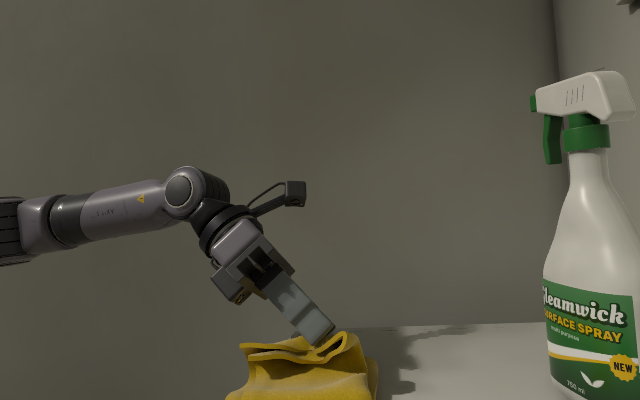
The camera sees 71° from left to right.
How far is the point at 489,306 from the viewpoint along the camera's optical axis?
0.737 meters

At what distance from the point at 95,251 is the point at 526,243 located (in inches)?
31.35

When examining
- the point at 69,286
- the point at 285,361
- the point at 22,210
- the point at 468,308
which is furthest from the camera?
the point at 69,286

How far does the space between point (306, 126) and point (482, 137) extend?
0.980 feet

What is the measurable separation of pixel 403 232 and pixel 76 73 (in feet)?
2.323

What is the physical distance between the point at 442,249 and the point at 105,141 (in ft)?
2.195

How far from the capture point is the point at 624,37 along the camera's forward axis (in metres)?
0.497

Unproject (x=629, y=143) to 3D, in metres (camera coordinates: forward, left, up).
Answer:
(0.507, -0.351, 0.064)

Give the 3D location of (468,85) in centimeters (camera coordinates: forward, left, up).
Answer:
(73.8, -24.6, 18.9)

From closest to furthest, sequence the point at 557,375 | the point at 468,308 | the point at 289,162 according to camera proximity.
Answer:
the point at 557,375 → the point at 468,308 → the point at 289,162

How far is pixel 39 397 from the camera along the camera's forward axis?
0.916 m

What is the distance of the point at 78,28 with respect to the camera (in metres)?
0.884

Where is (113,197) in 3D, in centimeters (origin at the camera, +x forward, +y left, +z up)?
(52.7, 24.4, 0.3)

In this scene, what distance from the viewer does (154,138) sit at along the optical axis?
85.5cm

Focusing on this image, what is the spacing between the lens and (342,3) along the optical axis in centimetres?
77.8

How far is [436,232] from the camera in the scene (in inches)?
29.63

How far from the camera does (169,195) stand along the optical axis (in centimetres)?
49.1

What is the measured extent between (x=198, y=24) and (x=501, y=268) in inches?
27.23

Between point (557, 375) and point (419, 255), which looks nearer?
point (557, 375)

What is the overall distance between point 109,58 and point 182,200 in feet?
1.780

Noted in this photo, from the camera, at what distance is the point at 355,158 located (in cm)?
77.8

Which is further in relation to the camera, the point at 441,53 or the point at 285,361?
the point at 441,53

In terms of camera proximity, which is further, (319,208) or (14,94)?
(14,94)
